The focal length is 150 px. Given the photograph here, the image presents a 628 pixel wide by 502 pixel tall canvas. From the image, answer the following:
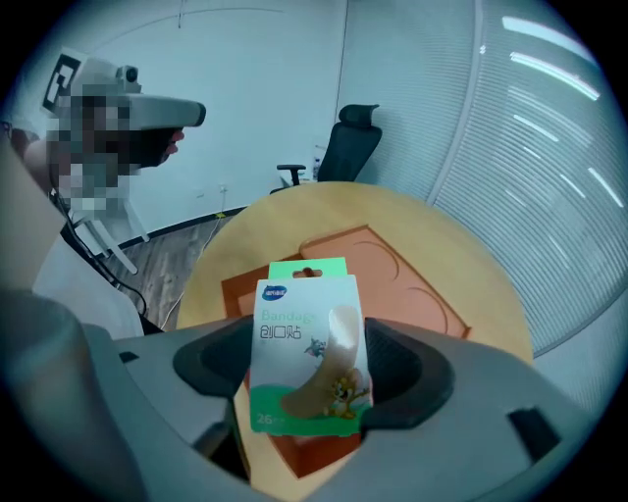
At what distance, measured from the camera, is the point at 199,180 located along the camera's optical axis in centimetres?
127.0

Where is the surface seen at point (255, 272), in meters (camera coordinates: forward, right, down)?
(0.211, -0.085, 0.038)

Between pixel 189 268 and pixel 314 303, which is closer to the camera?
pixel 314 303

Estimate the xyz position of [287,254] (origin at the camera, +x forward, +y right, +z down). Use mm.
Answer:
(317, -56, 17)

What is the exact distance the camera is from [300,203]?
1.560 ft

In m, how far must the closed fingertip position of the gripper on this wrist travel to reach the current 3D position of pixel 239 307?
0.166

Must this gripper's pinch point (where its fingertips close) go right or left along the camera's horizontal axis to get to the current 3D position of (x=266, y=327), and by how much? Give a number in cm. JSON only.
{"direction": "left", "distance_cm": 2.1}

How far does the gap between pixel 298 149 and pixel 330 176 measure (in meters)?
0.704

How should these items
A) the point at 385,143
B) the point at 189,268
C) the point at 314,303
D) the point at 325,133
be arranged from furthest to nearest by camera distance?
the point at 325,133 → the point at 189,268 → the point at 385,143 → the point at 314,303

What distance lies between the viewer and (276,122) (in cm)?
121.0

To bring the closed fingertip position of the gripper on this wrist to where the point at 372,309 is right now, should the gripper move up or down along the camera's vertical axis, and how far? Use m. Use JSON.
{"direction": "down", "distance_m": 0.025}

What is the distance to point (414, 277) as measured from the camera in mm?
201

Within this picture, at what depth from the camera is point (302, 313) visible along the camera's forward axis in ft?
0.276

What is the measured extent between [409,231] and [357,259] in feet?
1.063

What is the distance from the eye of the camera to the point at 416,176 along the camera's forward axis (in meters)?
0.772

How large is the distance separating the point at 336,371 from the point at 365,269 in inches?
6.44

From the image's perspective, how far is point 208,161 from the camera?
1190 millimetres

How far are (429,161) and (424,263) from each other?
2.437 feet

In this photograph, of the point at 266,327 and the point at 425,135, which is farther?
the point at 425,135

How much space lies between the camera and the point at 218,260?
28.5cm

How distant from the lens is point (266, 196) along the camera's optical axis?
1.621ft

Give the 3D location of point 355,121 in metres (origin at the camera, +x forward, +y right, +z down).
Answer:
(0.830, 0.298, -0.874)

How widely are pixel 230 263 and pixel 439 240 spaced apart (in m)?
0.616

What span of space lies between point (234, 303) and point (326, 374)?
19.0cm

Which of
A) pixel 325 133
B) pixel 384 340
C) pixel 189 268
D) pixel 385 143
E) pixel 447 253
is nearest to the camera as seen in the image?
pixel 384 340

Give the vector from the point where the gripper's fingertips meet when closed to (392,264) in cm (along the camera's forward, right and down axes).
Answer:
(11.3, 13.5, -2.4)

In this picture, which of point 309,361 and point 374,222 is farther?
point 374,222
